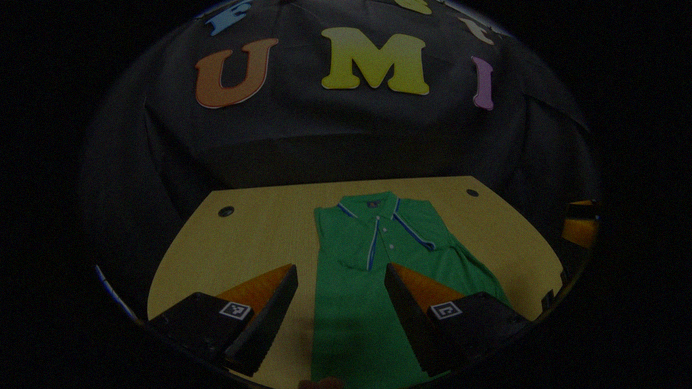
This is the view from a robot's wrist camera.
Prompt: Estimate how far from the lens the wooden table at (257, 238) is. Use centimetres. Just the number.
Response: 33.7

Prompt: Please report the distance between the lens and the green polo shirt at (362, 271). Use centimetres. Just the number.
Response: 27.2

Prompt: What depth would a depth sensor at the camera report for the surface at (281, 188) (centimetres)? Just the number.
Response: 54.2

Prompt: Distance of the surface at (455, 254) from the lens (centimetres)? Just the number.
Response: 28.4

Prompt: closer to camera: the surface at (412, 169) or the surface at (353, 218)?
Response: surface at (353, 218)

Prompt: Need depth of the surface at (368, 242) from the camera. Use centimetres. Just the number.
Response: 32.9

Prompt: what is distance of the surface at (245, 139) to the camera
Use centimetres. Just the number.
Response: 45.5

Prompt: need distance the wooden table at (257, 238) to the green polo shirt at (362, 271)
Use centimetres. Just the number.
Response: 23.0

